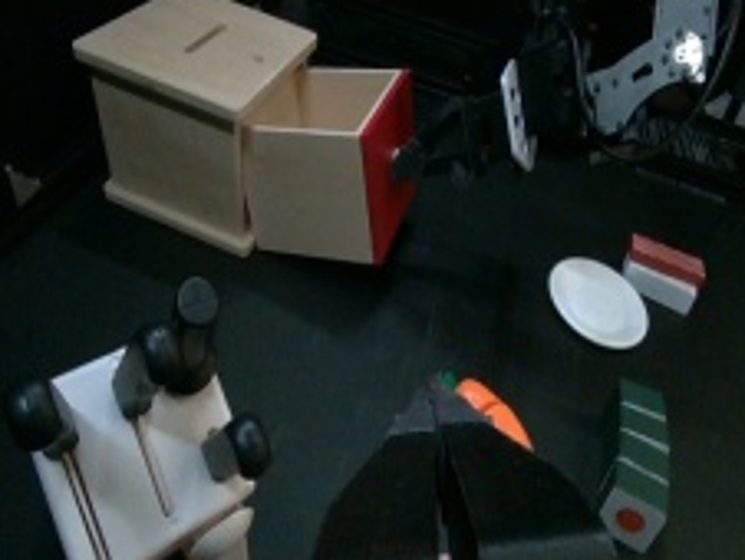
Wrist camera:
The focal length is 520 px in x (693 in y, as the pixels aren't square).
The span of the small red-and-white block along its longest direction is 69 millimeters.
